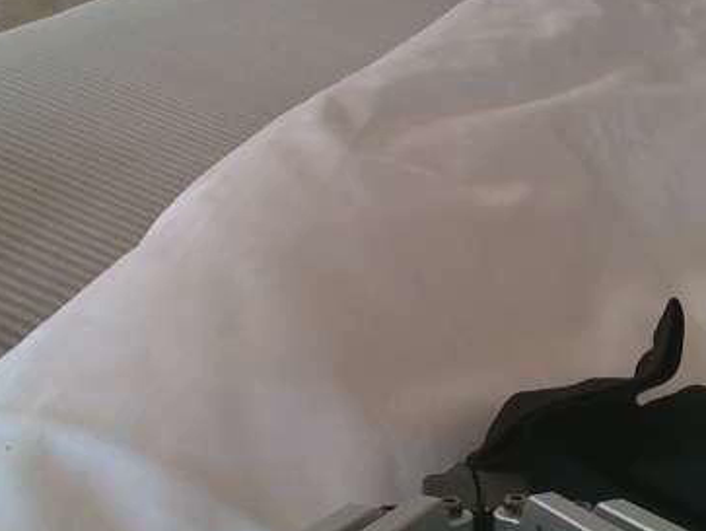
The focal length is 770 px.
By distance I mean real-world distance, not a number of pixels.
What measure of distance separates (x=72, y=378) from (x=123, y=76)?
64.5 centimetres

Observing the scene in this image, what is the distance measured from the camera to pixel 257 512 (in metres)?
0.19

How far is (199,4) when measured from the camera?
0.98m

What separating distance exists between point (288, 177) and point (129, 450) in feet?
0.47

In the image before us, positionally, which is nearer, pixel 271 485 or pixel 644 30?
pixel 271 485

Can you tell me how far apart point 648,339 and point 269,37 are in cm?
73.5

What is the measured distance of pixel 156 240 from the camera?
0.27 meters

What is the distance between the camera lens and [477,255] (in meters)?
0.31

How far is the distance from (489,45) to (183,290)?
0.34 m

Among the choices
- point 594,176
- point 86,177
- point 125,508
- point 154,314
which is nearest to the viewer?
point 125,508

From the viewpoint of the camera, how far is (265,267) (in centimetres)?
24.8

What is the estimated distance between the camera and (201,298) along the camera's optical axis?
23.1 cm

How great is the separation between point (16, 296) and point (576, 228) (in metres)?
0.36

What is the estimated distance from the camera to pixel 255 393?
0.21 m

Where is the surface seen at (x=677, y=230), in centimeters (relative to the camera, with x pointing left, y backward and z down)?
(-18.0, -41.2, -2.0)

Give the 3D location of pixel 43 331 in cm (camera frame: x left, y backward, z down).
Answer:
(9.2, -23.8, 2.0)

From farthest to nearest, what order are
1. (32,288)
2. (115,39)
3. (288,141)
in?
(115,39) → (32,288) → (288,141)

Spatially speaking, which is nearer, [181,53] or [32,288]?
[32,288]

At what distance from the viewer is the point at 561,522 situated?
151mm

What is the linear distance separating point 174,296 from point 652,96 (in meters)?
0.41

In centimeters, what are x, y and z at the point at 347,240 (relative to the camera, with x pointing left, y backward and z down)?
(0.2, -27.6, -0.9)

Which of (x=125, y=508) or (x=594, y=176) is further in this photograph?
(x=594, y=176)

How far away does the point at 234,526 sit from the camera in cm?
18.3
